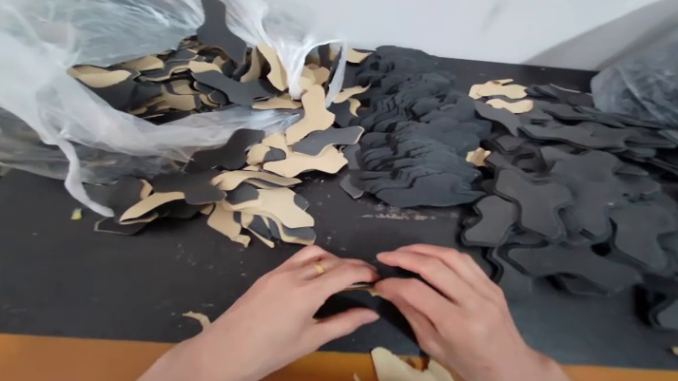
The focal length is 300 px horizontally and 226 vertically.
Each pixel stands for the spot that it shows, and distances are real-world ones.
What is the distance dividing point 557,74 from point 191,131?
23.44 inches

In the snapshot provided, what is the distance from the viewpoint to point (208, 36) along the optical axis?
12.99 inches

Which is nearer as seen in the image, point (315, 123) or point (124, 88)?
point (124, 88)

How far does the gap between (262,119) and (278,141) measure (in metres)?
0.05

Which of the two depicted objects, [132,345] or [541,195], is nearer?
[132,345]

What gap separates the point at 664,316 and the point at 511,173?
0.708 ft

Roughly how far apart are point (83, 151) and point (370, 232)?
296 mm

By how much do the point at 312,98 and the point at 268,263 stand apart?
0.788 ft

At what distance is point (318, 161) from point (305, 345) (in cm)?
21.8

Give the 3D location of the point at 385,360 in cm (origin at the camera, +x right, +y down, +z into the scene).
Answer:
(4.0, 18.5, 27.7)

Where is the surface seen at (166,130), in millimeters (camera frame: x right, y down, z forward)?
(-160, -76, 281)

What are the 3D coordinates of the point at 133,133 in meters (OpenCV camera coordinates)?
(-0.175, -0.066, 0.260)

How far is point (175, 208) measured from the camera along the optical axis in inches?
12.42

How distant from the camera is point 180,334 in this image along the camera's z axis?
284 millimetres

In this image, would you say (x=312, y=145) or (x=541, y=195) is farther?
(x=312, y=145)

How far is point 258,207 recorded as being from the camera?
0.30 metres

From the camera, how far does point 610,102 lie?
1.333 feet

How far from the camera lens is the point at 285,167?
324 mm

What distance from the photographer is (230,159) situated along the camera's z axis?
0.35 meters

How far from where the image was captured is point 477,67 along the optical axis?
1.544 feet

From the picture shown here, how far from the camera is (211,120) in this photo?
319 millimetres
